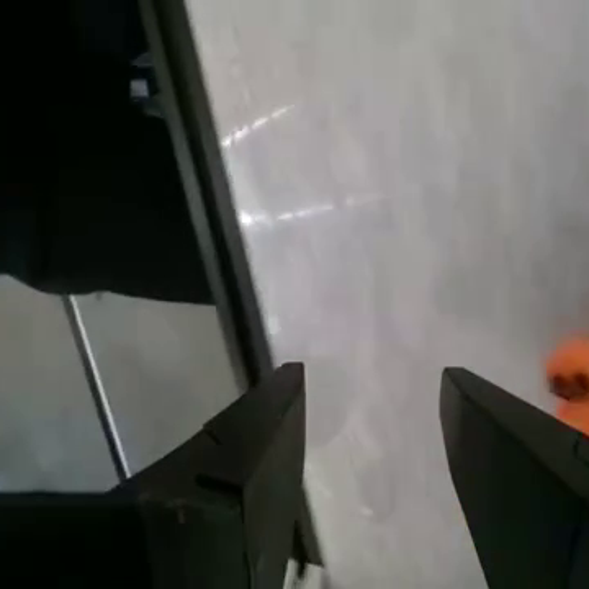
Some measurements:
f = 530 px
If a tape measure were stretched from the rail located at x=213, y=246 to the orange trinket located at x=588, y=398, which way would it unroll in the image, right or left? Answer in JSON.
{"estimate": "right"}
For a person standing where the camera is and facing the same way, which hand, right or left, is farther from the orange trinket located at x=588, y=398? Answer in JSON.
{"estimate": "left"}
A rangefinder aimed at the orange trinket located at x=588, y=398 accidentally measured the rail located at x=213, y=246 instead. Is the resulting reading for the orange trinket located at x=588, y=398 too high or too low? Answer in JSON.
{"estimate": "too high"}
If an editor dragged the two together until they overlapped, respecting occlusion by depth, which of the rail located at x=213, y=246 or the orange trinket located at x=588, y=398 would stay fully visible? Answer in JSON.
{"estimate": "the orange trinket"}
